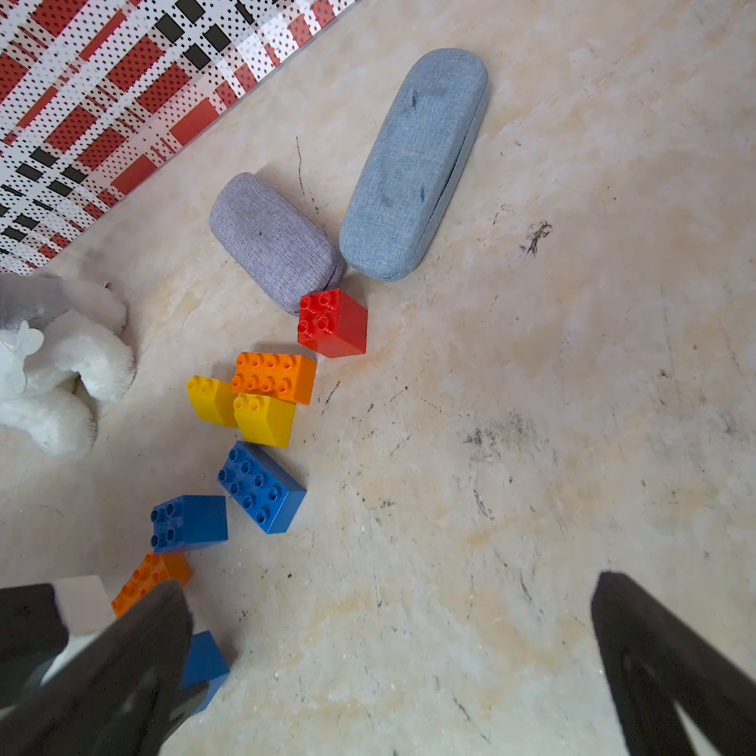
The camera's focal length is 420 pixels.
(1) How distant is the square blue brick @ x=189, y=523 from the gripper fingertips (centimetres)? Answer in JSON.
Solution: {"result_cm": 25.6}
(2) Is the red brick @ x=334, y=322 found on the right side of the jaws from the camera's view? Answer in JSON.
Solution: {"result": false}
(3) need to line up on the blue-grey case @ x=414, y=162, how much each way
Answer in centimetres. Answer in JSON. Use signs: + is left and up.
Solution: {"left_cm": -1.6, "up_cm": 7.8}
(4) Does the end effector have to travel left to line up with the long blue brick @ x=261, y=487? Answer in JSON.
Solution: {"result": true}
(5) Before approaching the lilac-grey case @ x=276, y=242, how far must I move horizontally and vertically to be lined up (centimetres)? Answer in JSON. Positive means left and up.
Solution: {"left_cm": 8.7, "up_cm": 2.5}
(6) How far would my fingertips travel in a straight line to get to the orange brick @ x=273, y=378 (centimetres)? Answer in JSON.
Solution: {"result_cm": 24.1}
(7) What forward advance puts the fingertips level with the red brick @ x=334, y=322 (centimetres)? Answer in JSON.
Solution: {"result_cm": 20.1}
